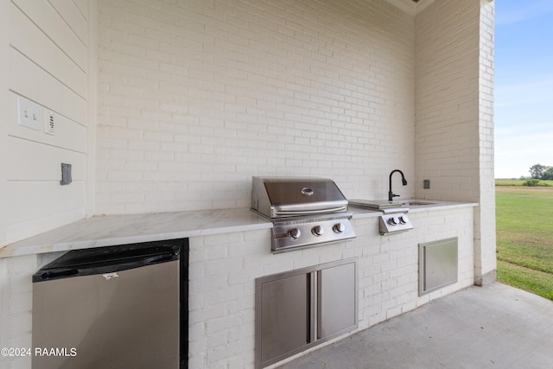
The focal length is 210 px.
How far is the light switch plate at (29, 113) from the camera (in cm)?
110.1
